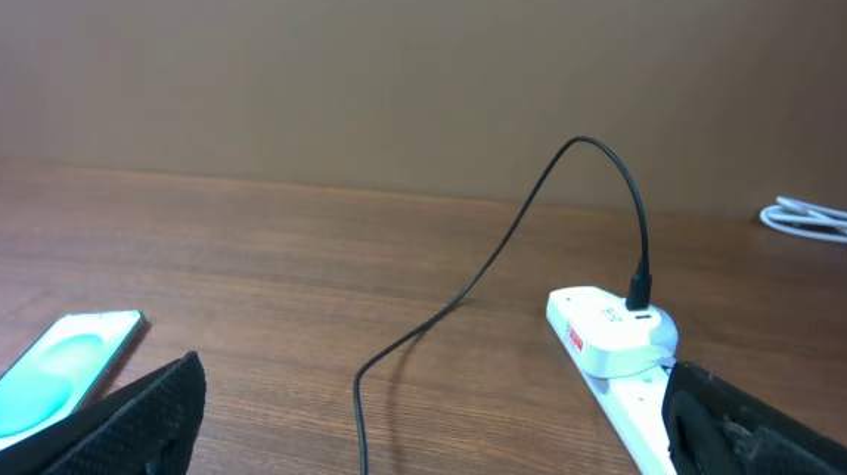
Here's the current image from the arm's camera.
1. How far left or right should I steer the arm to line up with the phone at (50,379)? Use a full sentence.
Lining my fingers up with the phone at (50,379) takes a sideways move of 26.6 centimeters to the left.
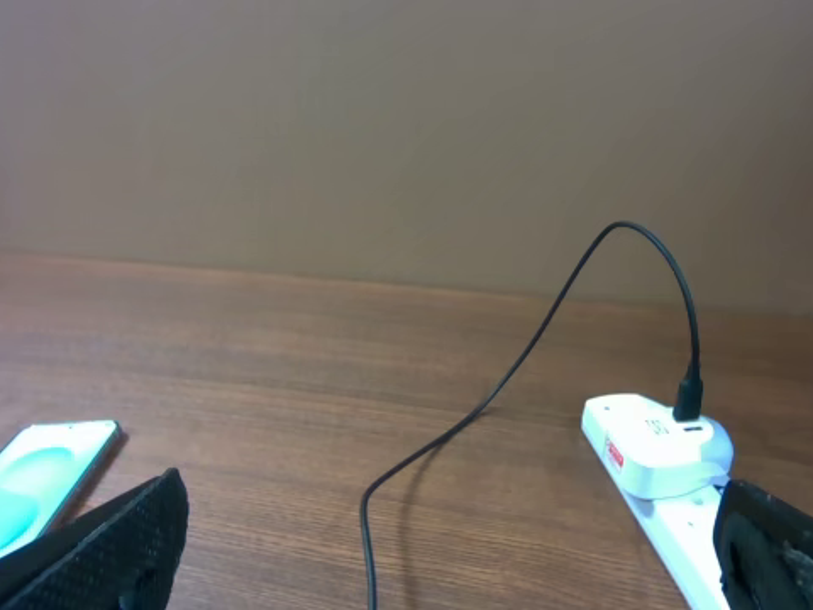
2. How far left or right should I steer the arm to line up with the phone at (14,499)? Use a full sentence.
Lining my fingers up with the phone at (14,499) takes a sideways move of 26.5 centimeters to the left.
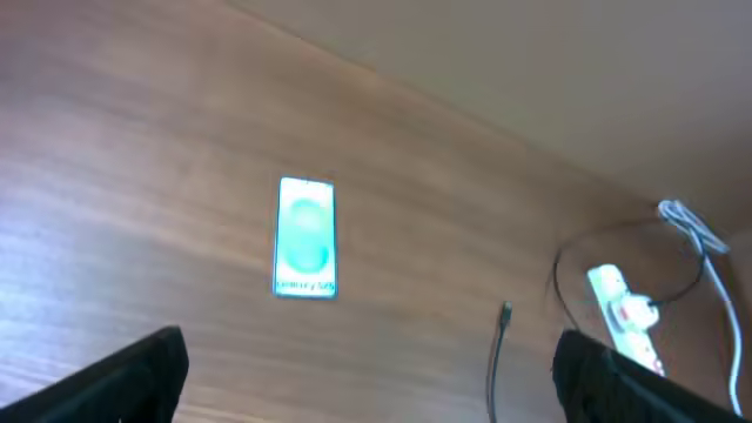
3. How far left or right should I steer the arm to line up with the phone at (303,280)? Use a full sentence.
Lining my fingers up with the phone at (303,280) takes a sideways move of 8.0 centimeters to the left.
